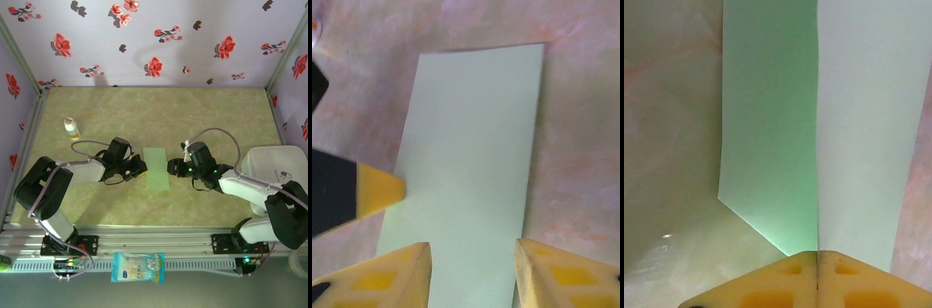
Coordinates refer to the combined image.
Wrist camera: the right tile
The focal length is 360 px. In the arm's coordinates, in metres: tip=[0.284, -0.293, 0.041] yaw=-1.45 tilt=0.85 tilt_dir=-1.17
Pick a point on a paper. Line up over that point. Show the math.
Paper: pixel (878, 79)
Spot straight below the gripper: (777, 224)
Offset right in the picture ≈ 0.060 m
Offset up in the picture ≈ 0.035 m
Picture right, in the arm's axes = (cos(yaw), sin(yaw)) = (cos(-1.45), sin(-1.45)) = (0.121, -0.993)
Picture up, in the arm's axes = (-sin(yaw), cos(yaw)) = (0.993, 0.121)
Move = offset right × picture right + offset up × picture up = 0.060 × (0.121, -0.993) + 0.035 × (0.993, 0.121) = (0.042, -0.055) m
Goal = tip + move = (0.284, -0.293) + (0.042, -0.055) = (0.326, -0.348) m
Length of the move = √(0.042² + (-0.055)²) = 0.069 m
Lined up before moving (within 0.02 m)? 0.069 ≥ 0.02, so no
